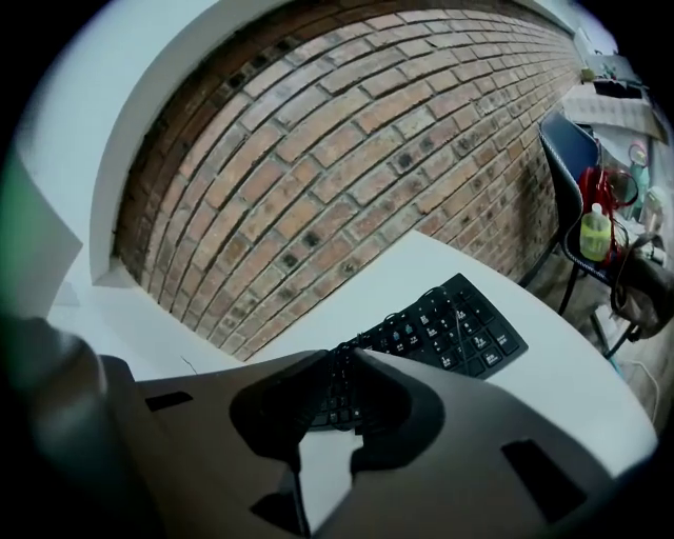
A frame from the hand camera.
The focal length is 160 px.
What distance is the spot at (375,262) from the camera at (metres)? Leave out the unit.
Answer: 0.370
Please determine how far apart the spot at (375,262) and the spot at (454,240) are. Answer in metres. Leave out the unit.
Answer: 0.249
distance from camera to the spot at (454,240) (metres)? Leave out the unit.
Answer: 0.389
